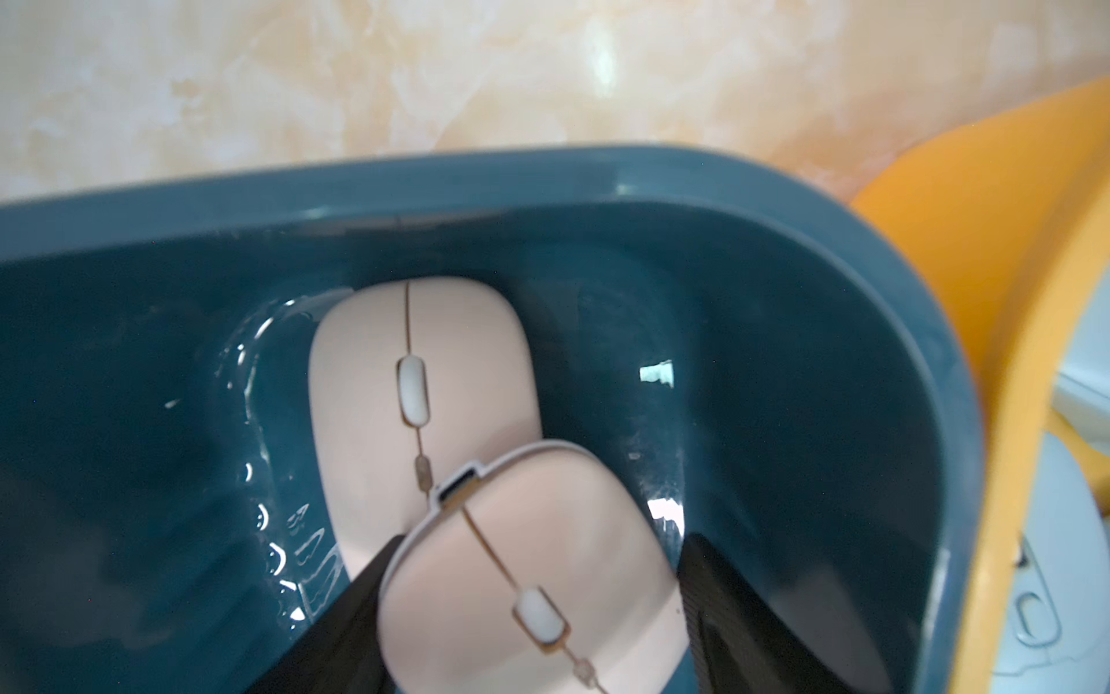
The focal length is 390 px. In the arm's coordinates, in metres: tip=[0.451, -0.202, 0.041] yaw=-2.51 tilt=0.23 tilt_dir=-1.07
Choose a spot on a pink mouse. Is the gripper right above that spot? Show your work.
Pink mouse: pixel (541, 606)
Going straight down, the gripper lands at: (551, 559)
Error right in the picture ≈ -0.002 m
Error up in the picture ≈ 0.005 m (as if seen from straight overhead; perspective puts the point's pixel below the landing spot)
Picture right, in the arm's axes = (cos(yaw), sin(yaw)) = (cos(-2.51), sin(-2.51)) = (-0.807, -0.590)
Picture up, in the arm's axes = (-sin(yaw), cos(yaw)) = (0.590, -0.807)
Move = error right * picture right + error up * picture up = -0.002 * (-0.807, -0.590) + 0.005 * (0.590, -0.807) = (0.005, -0.003) m
New position = tip + move = (0.451, -0.202) + (0.005, -0.003) = (0.456, -0.205) m
Distance to move = sqrt(0.005^2 + (-0.003)^2) = 0.006 m
Lined up (within 0.02 m)? 0.006 < 0.02, so yes
